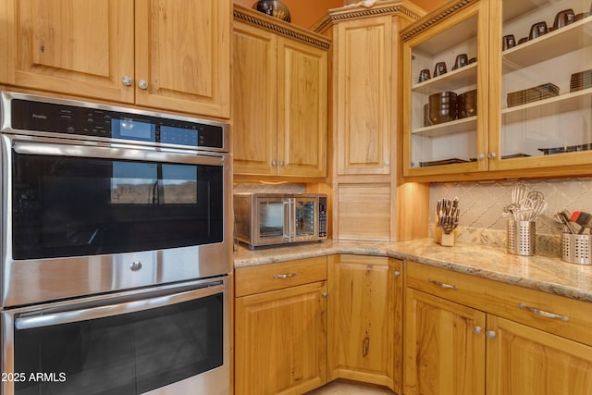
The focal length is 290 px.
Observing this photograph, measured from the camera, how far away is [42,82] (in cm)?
100

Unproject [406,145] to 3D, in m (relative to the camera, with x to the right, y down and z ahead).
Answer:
(0.75, -0.35, 1.96)

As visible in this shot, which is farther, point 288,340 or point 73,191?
point 288,340

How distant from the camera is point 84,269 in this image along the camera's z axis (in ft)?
3.36

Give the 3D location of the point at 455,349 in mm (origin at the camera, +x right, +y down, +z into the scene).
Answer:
(764, 726, 1375)

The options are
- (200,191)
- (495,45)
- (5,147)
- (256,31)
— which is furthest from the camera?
(256,31)

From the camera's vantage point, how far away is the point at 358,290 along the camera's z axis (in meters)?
1.75

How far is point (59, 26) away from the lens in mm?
1016

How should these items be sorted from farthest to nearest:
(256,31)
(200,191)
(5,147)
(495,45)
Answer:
1. (256,31)
2. (495,45)
3. (200,191)
4. (5,147)

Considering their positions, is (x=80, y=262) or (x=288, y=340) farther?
(x=288, y=340)

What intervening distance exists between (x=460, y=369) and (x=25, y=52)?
2174 mm

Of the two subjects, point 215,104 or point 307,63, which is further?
point 307,63

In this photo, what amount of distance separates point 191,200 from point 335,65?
56.9 inches

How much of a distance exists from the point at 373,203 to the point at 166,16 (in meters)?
1.57

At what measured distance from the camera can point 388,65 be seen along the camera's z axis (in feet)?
6.41

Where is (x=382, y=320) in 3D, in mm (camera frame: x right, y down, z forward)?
(517, 736, 1718)

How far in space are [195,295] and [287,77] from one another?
1.47m

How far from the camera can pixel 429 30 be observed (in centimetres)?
182

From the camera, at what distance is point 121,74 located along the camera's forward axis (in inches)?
44.2

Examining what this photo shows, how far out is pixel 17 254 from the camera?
935 millimetres

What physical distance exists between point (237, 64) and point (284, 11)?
58 centimetres

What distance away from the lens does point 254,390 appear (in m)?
1.50

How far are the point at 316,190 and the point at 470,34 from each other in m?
1.36
